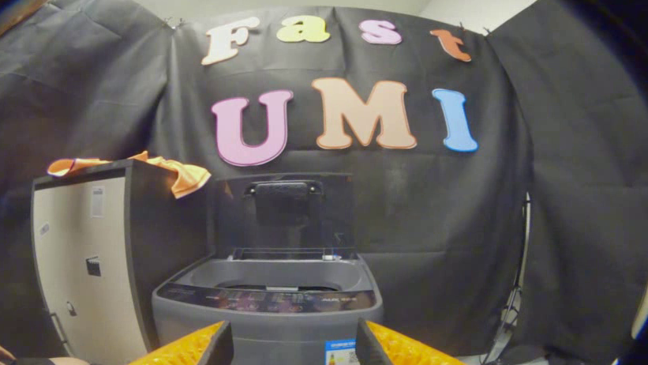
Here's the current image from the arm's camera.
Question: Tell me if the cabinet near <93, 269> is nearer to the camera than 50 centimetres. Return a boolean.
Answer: True

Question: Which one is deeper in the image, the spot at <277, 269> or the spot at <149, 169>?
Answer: spot at <277, 269>

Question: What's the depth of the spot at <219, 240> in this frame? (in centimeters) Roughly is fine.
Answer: 65

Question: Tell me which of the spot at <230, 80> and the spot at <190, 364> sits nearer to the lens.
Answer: spot at <190, 364>

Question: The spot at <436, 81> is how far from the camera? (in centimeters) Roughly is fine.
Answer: 86

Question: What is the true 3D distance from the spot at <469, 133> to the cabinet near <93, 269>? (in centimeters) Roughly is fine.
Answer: 112

